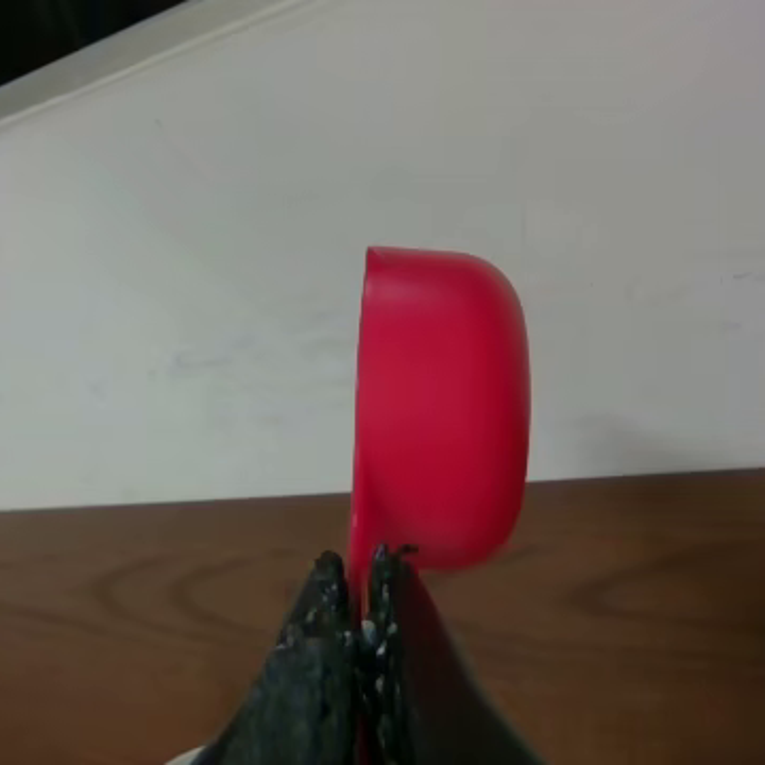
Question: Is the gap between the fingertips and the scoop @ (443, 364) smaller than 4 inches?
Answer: yes

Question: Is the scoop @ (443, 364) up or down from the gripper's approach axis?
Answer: up

